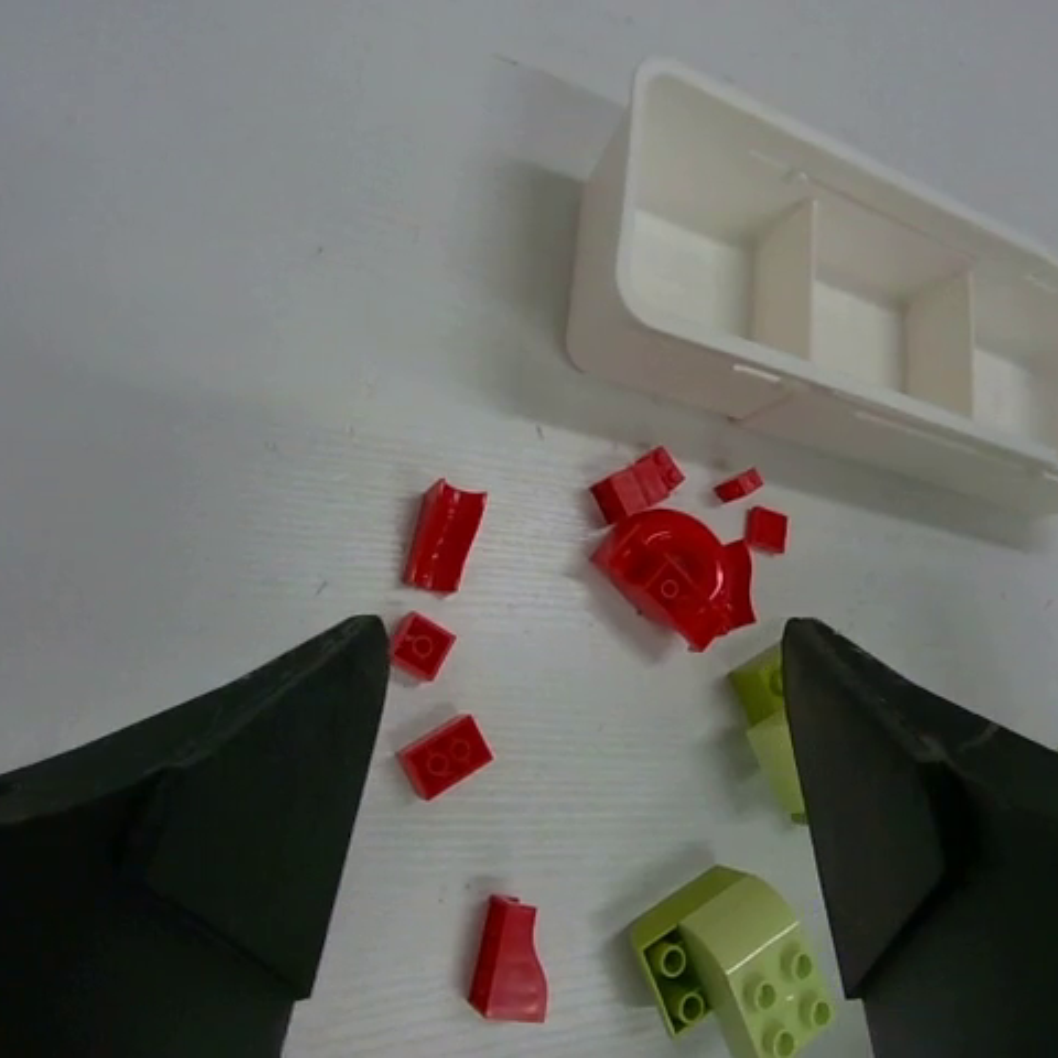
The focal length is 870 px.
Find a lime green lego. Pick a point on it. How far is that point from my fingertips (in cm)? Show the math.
Where the fingertips would meet: at (594, 635), depth ≈ 14.9 cm
Lime green lego: at (748, 946), depth ≈ 26.6 cm
Forward = object depth − fingertip depth = 26.6 − 14.9 = 11.7 cm
Right of the fingertips ≈ 4.3 cm
Down from the fingertips ≈ 11.0 cm
Distance = √(forward² + right² + down²) = √(11.7² + 4.3² + 11.0²) = 16.6 cm
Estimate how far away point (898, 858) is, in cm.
9.3
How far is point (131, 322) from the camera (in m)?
0.247
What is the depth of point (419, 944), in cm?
25.5
